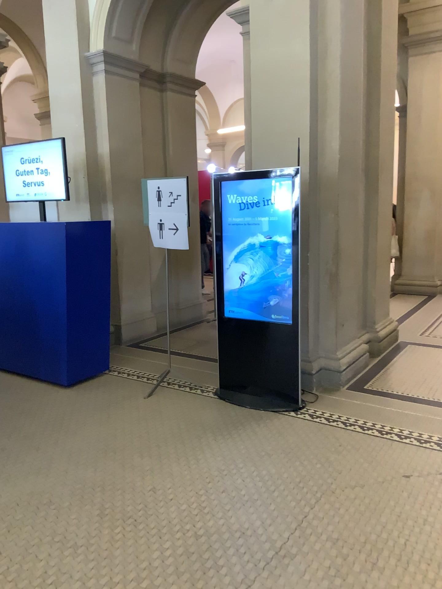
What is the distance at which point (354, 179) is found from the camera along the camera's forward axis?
4.40 m

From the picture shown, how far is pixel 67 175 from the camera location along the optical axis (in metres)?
4.49

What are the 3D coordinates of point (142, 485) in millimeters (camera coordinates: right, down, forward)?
(-447, 1089, 2771)

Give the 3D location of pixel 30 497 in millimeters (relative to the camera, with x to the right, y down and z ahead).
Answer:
(-1050, 1118, 2684)

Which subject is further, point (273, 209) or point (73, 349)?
point (73, 349)

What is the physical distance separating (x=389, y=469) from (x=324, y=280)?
1691mm

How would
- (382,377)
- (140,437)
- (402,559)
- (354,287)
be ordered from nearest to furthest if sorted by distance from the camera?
(402,559), (140,437), (382,377), (354,287)

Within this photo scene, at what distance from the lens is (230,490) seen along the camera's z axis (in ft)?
8.88

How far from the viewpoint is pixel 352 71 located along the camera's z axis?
160 inches

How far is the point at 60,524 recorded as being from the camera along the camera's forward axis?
96.2 inches

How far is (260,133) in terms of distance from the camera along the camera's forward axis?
4148 millimetres

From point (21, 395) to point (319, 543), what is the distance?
9.63 feet

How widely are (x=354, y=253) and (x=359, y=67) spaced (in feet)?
5.25

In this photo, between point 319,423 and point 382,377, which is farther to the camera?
point 382,377

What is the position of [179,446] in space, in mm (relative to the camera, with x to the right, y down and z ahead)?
(-278, 1009, 3221)

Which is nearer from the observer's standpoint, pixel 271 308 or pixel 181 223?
pixel 271 308

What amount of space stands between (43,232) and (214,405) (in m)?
2.04

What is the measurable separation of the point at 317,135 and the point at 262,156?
1.64 ft

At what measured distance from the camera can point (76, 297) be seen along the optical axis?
4320 millimetres

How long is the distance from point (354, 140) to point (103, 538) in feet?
11.8

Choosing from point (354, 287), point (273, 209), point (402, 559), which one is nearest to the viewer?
point (402, 559)

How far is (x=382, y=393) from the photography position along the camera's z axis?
4027mm

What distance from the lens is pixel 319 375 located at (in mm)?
4203
